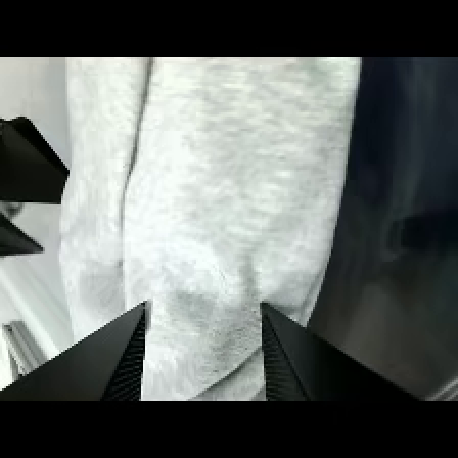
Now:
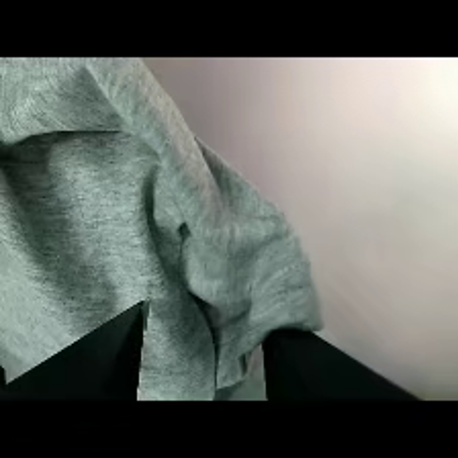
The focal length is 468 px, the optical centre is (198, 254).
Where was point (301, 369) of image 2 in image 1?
on the gripper
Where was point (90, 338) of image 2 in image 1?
on the gripper
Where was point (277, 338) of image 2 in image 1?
on the gripper
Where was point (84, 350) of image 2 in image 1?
on the gripper
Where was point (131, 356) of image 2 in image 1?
on the gripper
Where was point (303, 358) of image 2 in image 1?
on the gripper
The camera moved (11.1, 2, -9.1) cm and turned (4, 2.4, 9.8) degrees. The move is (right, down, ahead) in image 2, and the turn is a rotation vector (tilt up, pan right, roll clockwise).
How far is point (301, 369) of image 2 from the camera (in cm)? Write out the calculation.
In image 1: it moves with the camera, so can't triangulate
Estimated depth ≈ 12.1 cm
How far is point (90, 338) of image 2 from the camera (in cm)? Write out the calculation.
In image 1: it moves with the camera, so can't triangulate
Estimated depth ≈ 13.1 cm
